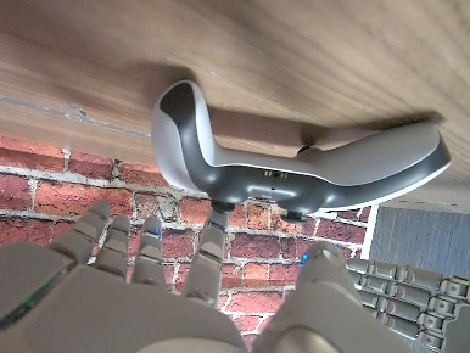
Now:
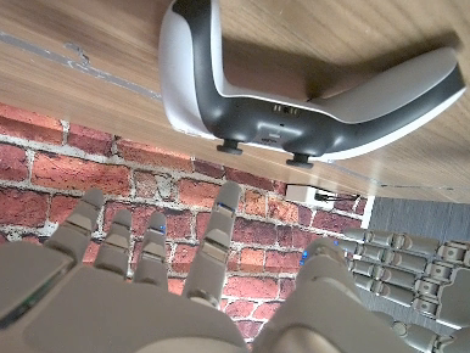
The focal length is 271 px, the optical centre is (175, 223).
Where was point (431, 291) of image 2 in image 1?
[436, 325]
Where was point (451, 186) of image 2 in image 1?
[455, 203]
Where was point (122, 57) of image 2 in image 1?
[118, 113]
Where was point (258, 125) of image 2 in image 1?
[250, 189]
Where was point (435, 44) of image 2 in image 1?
[427, 117]
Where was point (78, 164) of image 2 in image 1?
[80, 190]
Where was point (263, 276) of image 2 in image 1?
[268, 291]
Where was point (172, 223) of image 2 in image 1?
[174, 243]
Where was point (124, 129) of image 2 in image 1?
[124, 156]
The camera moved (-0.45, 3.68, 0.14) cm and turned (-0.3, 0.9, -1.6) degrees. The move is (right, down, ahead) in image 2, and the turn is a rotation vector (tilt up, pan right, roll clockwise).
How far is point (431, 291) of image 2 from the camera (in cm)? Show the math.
Same point in image 1: (436, 325)
Lens distortion: small, but non-square pixels can throw off triangulation
Estimated depth ≈ 31.3 cm
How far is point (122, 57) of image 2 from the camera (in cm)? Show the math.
Same point in image 1: (118, 113)
Lens distortion: small, but non-square pixels can throw off triangulation
Estimated depth ≈ 20.9 cm
